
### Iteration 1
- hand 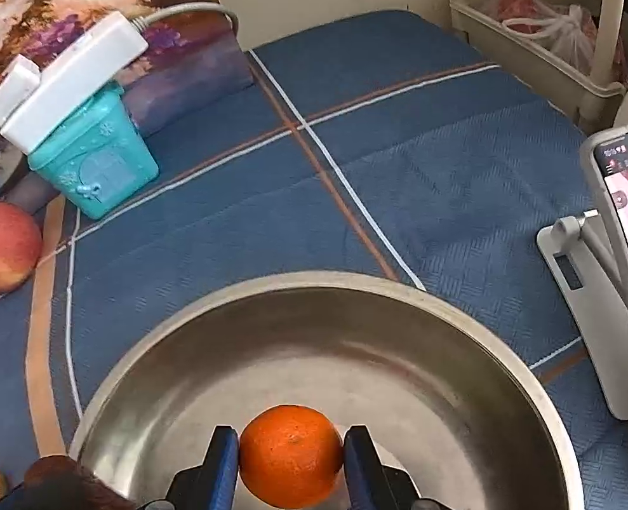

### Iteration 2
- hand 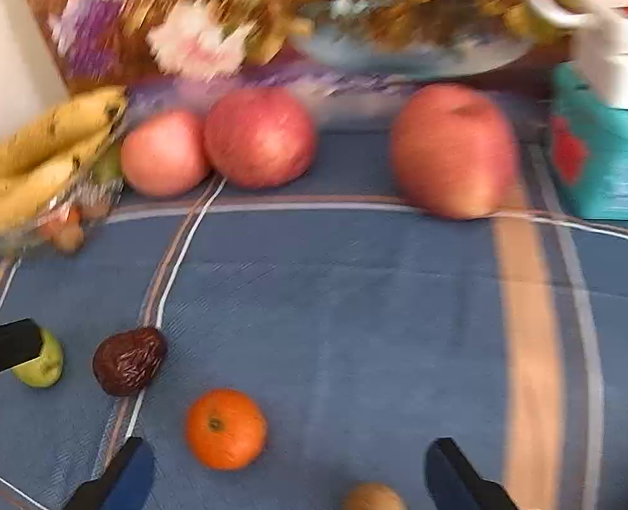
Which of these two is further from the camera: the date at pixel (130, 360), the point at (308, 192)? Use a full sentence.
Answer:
Given the date at pixel (130, 360) and the point at (308, 192), the farther one from the lens is the point at (308, 192).
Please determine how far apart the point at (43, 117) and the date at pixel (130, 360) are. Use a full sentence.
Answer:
The Euclidean distance from the point at (43, 117) to the date at pixel (130, 360) measures 22 cm.
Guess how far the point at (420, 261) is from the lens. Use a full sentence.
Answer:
The photo places the point at (420, 261) at a depth of 21 cm.
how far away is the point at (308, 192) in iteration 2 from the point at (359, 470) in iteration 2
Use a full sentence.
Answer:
The 3D distance between the point at (359, 470) in iteration 2 and the point at (308, 192) in iteration 2 comes to 18 cm.
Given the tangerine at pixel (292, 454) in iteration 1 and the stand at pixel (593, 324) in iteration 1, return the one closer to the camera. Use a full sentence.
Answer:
Between the stand at pixel (593, 324) in iteration 1 and the tangerine at pixel (292, 454) in iteration 1, the nearer to the camera turns out to be the tangerine.
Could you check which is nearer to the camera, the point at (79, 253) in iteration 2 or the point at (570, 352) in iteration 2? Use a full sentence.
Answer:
For the point at (79, 253) in iteration 2 versus the point at (570, 352) in iteration 2, closer to the camera is the point at (570, 352) in iteration 2.
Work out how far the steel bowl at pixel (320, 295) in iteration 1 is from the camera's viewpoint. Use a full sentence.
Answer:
The steel bowl at pixel (320, 295) in iteration 1 is at a depth of 17 cm.
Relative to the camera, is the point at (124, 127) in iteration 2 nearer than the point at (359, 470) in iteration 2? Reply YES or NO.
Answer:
NO
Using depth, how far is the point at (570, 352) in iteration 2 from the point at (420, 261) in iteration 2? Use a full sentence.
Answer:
A string stretched from the point at (570, 352) in iteration 2 to the point at (420, 261) in iteration 2 would measure 9 cm.
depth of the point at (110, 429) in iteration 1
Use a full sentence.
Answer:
Relative to the camera, the point at (110, 429) in iteration 1 sits at a depth of 16 cm.
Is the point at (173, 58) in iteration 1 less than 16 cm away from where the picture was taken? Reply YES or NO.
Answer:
NO
